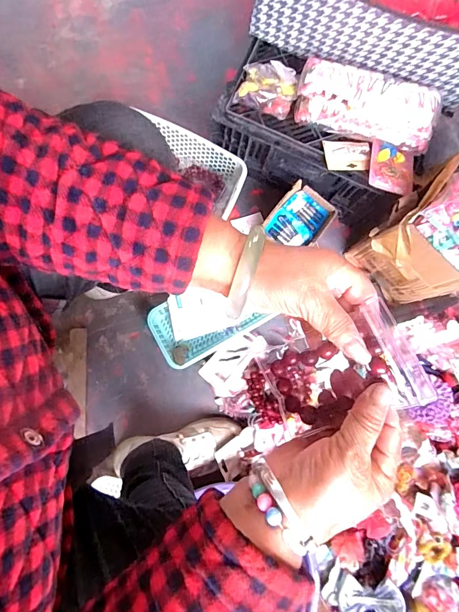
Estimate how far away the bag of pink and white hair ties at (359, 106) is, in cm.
61.9
